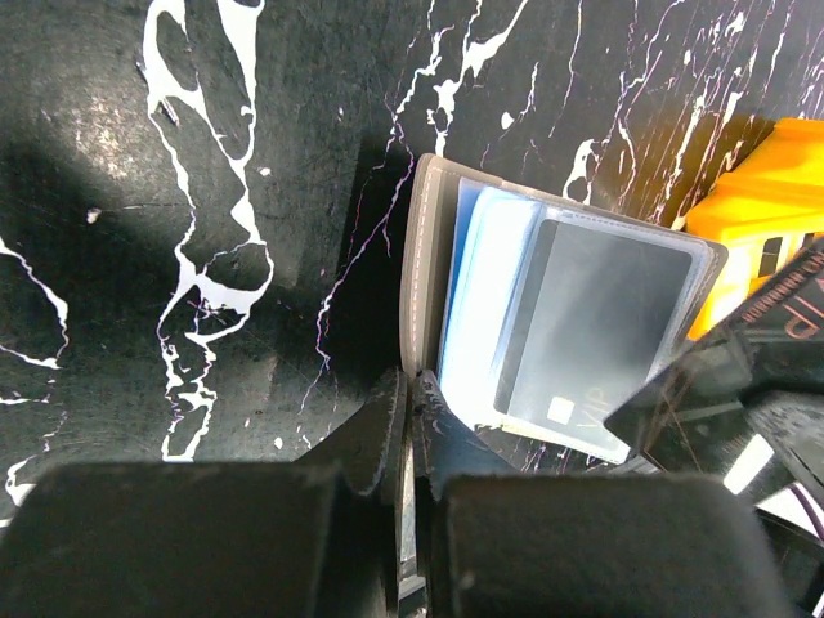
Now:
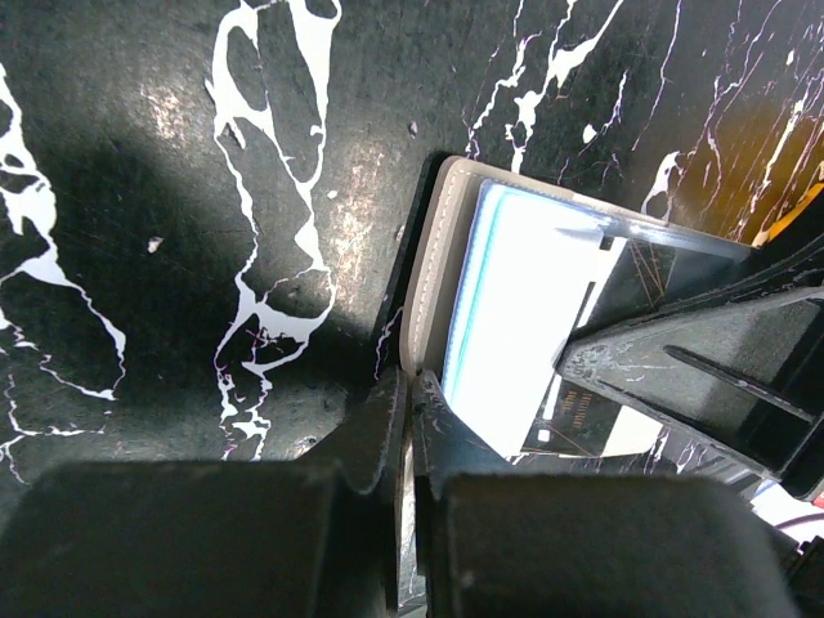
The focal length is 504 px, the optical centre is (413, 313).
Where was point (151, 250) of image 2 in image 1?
[90, 221]
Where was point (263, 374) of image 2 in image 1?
[206, 344]
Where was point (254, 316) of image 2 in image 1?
[195, 287]
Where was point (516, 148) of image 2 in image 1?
[439, 132]
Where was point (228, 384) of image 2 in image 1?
[172, 354]
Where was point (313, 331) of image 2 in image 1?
[254, 303]
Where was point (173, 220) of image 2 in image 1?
[111, 193]
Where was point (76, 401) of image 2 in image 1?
[19, 369]
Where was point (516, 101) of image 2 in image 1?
[436, 88]
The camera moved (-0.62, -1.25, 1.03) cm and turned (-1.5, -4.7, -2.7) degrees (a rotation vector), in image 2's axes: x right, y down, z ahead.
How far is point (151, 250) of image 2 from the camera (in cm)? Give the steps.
Match in image 1: (90, 221)
Lens distortion: small
With the camera's turn undone = (90, 221) rotated by (1.5, 4.7, 2.7) degrees = (149, 198)
Disparity in y = 198 - 250 = -52 px
Pixels from centre = 198 - 313 = -115 px
Depth = (focal length * move down - pixels from centre * move ahead) / disparity = (504 * (-1.25) - (-115) * 1.03) / (-52) = (-630 - (-118.45)) / (-52) = -511.55 / (-52) = 9.8 cm
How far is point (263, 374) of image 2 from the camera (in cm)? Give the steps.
Match in image 1: (206, 344)
Lens distortion: small
With the camera's turn undone = (206, 344) rotated by (1.5, 4.7, 2.7) degrees = (252, 322)
Disparity in y = 322 - 374 = -52 px
Pixels from centre = 322 - 313 = 9 px
Depth = (focal length * move down - pixels from centre * move ahead) / disparity = (504 * (-1.25) - 9 * 1.03) / (-52) = (-630 - 9.27) / (-52) = -639.27 / (-52) = 12.3 cm
